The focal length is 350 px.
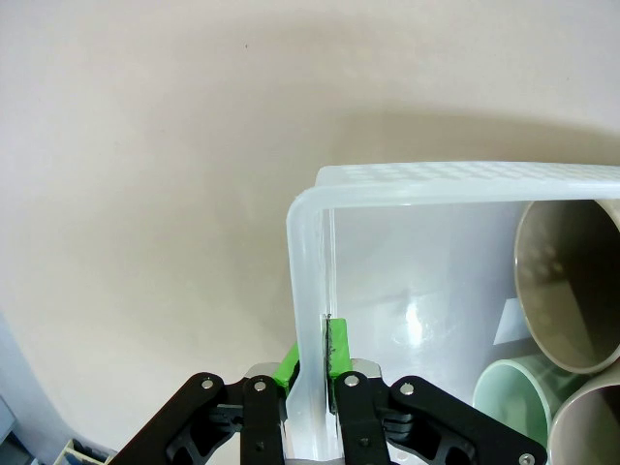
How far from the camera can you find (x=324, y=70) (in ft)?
0.55

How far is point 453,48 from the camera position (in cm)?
15.2

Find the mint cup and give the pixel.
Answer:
[513,397]

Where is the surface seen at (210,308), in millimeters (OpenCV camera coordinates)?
(-69, 50, 237)

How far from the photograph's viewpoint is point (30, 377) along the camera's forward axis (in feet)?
1.11

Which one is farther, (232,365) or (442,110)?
(232,365)

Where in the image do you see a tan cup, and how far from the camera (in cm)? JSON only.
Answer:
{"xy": [572, 292], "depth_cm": 17.5}

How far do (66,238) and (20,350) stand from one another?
23.5cm

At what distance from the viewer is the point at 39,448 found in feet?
1.54

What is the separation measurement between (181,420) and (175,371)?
8.24 inches

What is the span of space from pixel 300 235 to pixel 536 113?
156 mm

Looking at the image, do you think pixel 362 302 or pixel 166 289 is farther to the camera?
pixel 166 289

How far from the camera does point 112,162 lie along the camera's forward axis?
201 millimetres

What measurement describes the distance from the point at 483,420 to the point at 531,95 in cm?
16.6

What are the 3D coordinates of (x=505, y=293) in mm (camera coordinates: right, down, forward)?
(122, 34, 194)

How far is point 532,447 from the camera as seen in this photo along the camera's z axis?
0.07 m

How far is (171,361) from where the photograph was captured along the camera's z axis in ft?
0.87

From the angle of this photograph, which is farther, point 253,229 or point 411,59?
point 253,229

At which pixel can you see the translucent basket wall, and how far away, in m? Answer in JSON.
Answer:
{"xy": [310, 207], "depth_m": 0.097}

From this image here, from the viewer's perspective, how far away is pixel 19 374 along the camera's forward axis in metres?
0.35
